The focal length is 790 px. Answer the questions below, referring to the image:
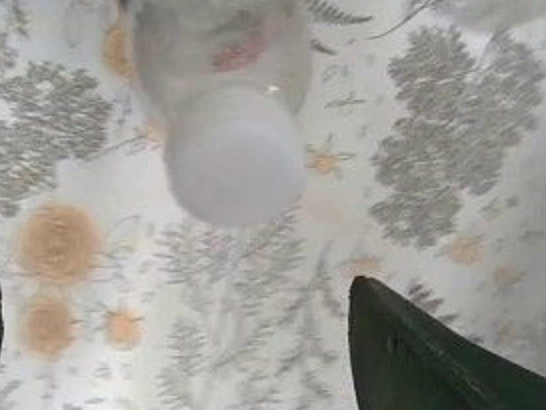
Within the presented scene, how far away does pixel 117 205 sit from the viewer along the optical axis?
39.7cm

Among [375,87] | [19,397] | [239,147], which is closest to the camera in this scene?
[239,147]

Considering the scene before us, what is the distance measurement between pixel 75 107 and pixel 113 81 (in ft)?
0.077

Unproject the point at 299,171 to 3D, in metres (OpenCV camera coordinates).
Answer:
(0.006, -0.008, 0.183)

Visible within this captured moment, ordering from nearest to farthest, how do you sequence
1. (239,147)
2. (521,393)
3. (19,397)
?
(521,393)
(239,147)
(19,397)

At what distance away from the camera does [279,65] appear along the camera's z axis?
0.687 feet

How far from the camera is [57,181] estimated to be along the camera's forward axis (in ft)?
1.275

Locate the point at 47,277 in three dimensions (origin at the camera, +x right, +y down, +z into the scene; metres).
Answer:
(-0.115, 0.037, 0.389)

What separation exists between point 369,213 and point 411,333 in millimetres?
317

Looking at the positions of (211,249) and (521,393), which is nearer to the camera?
(521,393)

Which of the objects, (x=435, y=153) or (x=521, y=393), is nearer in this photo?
(x=521, y=393)

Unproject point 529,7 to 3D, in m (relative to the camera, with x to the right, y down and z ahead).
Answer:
(0.140, -0.109, 0.450)

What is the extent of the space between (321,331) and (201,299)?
6.7cm

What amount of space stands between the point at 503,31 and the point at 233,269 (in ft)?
0.650

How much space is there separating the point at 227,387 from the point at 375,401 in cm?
29.3

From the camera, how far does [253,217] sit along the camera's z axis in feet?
0.612

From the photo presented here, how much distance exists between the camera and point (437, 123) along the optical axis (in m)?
0.438

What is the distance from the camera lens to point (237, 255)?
1.356 ft

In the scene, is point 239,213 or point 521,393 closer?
point 521,393

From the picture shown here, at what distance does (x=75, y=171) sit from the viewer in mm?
391

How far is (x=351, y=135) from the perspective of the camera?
42.7 centimetres

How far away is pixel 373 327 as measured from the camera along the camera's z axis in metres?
0.132
